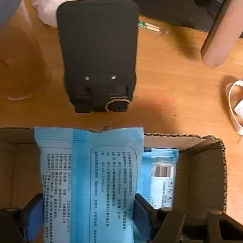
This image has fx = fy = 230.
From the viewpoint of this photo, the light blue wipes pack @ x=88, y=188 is 12.1 centimetres away.
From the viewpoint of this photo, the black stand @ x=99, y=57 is 19.5 centimetres away.
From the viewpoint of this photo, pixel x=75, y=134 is 12.7 centimetres away.
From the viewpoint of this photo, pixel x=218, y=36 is 22.6 centimetres away.
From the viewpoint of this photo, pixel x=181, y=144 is 22.8 centimetres away.
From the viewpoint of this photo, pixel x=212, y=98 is 29.6 centimetres away.
